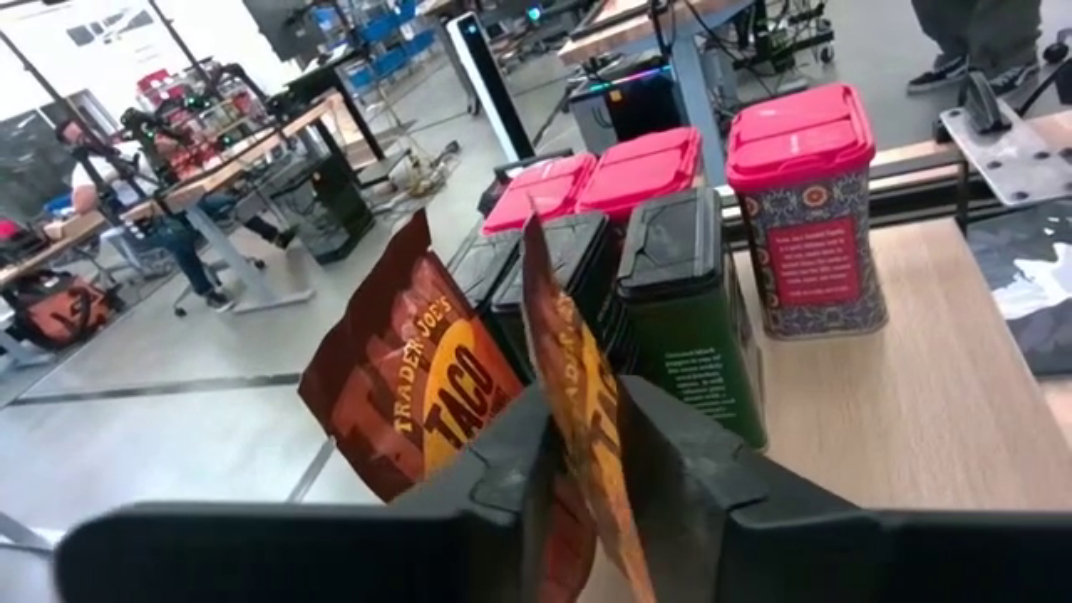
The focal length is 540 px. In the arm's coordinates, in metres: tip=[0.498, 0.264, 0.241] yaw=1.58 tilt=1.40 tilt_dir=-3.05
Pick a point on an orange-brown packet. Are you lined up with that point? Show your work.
Orange-brown packet: pixel (582, 374)
Going straight down, the gripper lands: below the image
Offset right in the image ≈ 0.002 m
Offset up in the image ≈ -0.003 m
Image right, in the arm's axes = (cos(yaw), sin(yaw)) = (cos(1.58), sin(1.58)) = (-0.009, 1.000)
Image up, in the arm's axes = (-sin(yaw), cos(yaw)) = (-1.000, -0.009)
Move = offset right × image right + offset up × image up = 0.002 × (-0.009, 1.000) + (-0.003) × (-1.000, -0.009) = (0.003, 0.002) m
New position = tip + move = (0.498, 0.264) + (0.003, 0.002) = (0.501, 0.266) m
Distance to move = √(0.003² + 0.002²) = 0.004 m
Lined up (within 0.02 m)? 0.004 < 0.02, so yes
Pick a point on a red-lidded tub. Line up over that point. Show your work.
Red-lidded tub: pixel (801, 141)
Going straight down, the gripper lands: below the image
Offset right in the image ≈ 0.085 m
Offset up in the image ≈ 0.110 m
Image right, in the arm's axes = (cos(yaw), sin(yaw)) = (cos(1.58), sin(1.58)) = (-0.009, 1.000)
Image up, in the arm's axes = (-sin(yaw), cos(yaw)) = (-1.000, -0.009)
Move = offset right × image right + offset up × image up = 0.085 × (-0.009, 1.000) + 0.110 × (-1.000, -0.009) = (-0.111, 0.084) m
New position = tip + move = (0.498, 0.264) + (-0.111, 0.084) = (0.387, 0.348) m
Distance to move = √((-0.111)² + 0.084²) = 0.139 m
Lined up before the move (within 0.02 m)? 0.139 ≥ 0.02, so no
